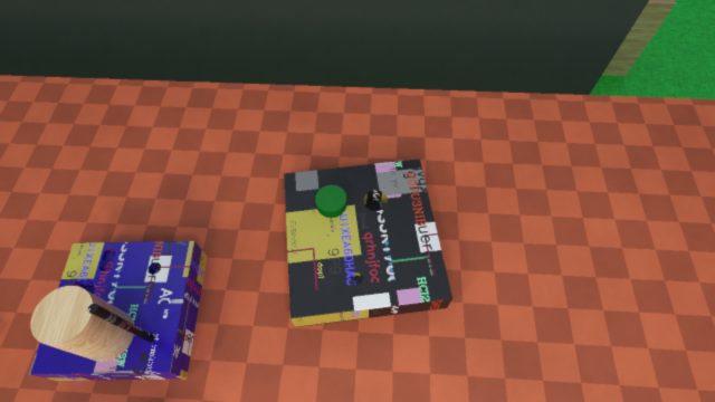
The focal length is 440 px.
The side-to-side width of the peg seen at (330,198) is 2.3 cm.
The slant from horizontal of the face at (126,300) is 0 deg.
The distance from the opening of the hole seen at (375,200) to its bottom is 1.5 cm.
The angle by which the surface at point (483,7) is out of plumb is 0 deg.
